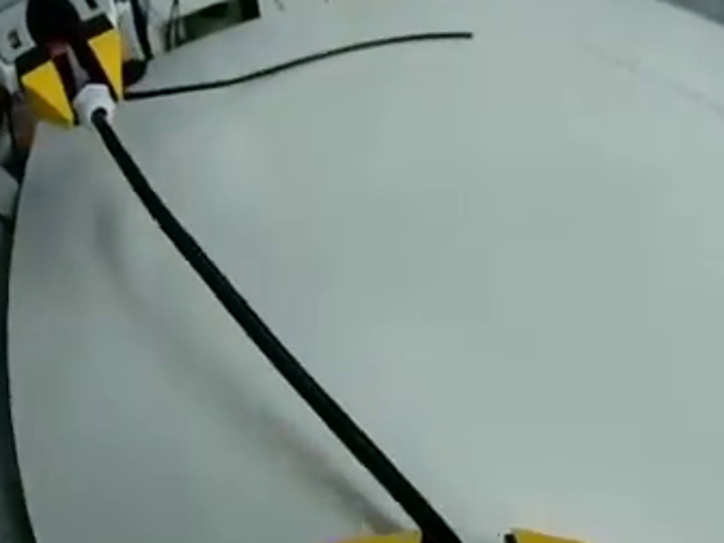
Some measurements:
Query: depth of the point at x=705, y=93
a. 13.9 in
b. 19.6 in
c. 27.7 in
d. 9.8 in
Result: a
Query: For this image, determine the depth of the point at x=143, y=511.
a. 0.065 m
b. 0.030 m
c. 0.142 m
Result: c
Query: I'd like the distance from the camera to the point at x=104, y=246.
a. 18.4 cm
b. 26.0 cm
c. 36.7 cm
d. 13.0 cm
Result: b
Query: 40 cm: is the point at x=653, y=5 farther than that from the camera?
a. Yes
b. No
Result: a
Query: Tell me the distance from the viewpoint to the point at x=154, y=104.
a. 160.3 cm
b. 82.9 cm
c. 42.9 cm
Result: c
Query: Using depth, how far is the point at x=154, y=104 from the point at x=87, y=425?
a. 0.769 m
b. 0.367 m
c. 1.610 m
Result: b
